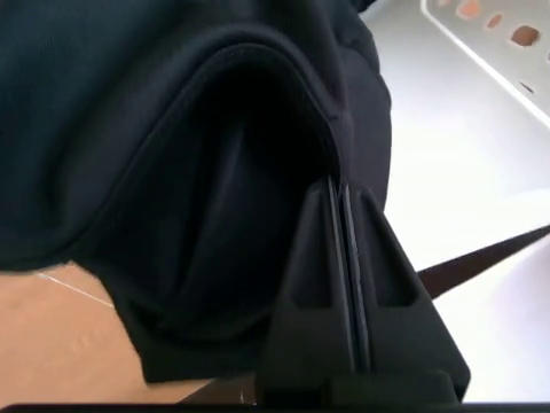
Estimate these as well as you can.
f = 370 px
> Camera distance of the spot at pixel <497, 108> in meters? Reply in plain English.
The depth is 0.257 metres.
> how far between the spot at pixel <531, 160> and the spot at pixel <497, 108>
[meters] Reply in plain English.
Looks like 0.052 metres.
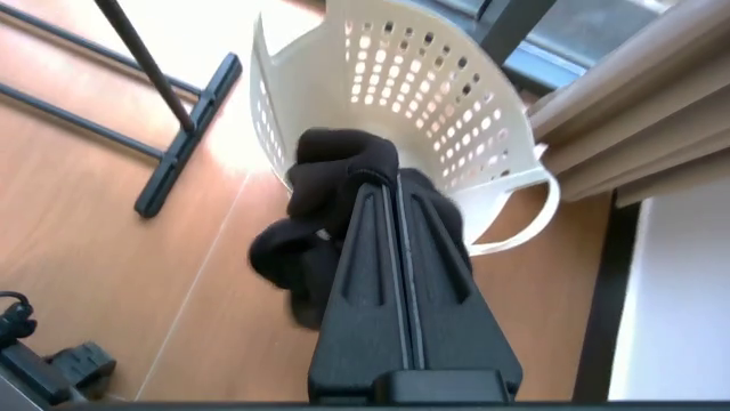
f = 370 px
> Camera distance of the spot at pixel <509, 226> in meters? Reply in plain English.
The depth is 0.880 metres.
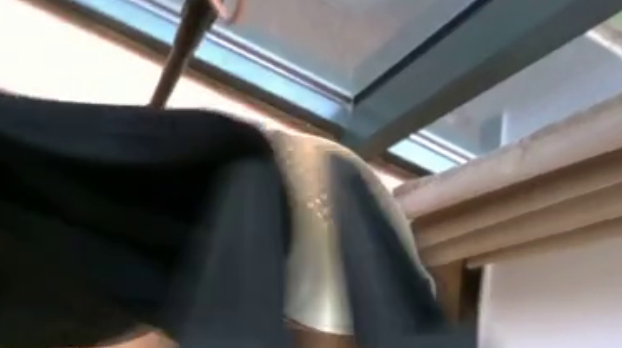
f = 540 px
> Camera distance of the spot at pixel <619, 124> in meters? Reply in plain English.
The depth is 0.749 metres.
